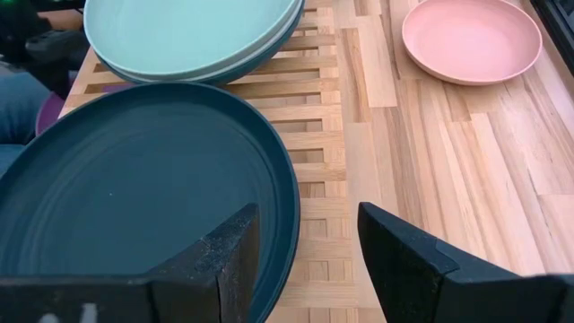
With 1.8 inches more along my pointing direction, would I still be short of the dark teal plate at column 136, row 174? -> yes
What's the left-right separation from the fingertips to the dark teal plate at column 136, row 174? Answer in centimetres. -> 12 left
